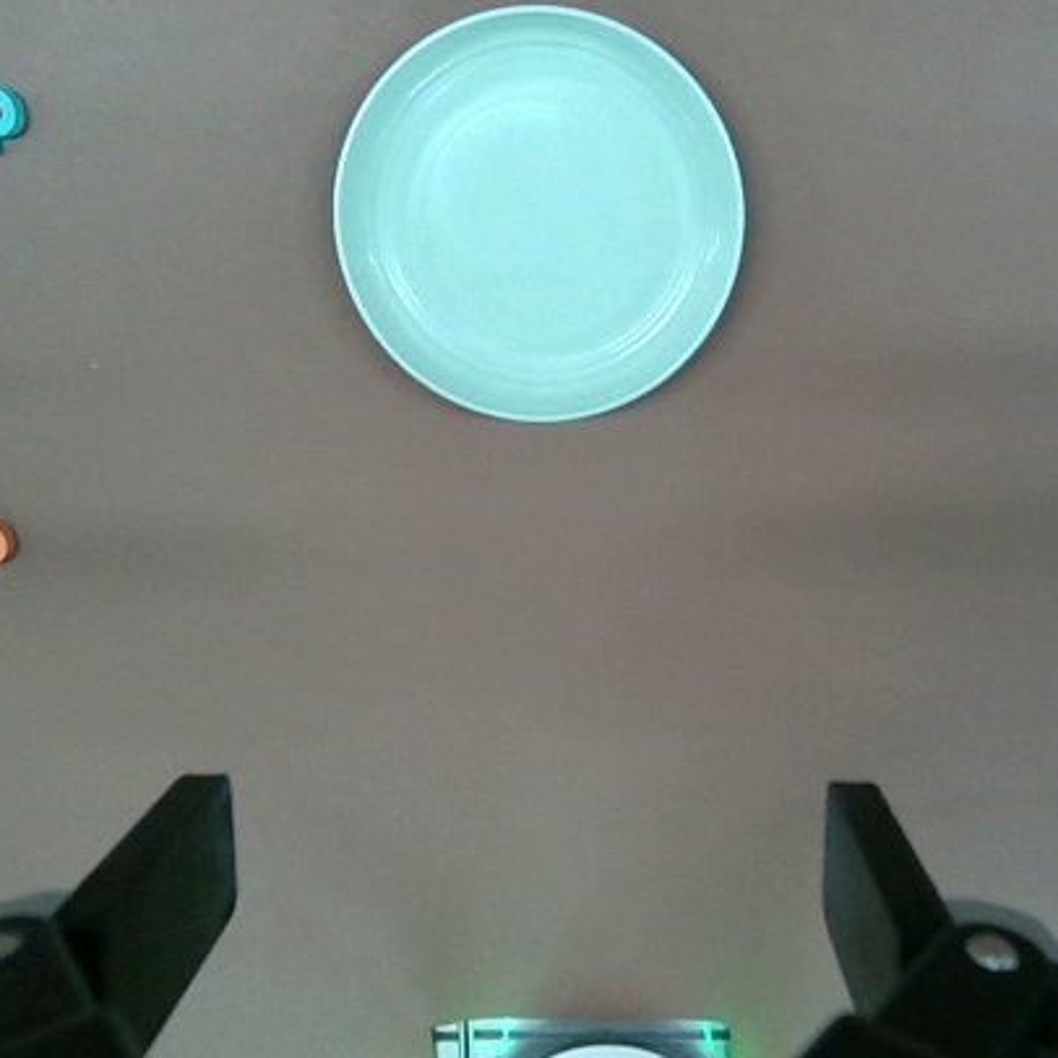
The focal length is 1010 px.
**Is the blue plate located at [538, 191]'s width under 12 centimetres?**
Nope.

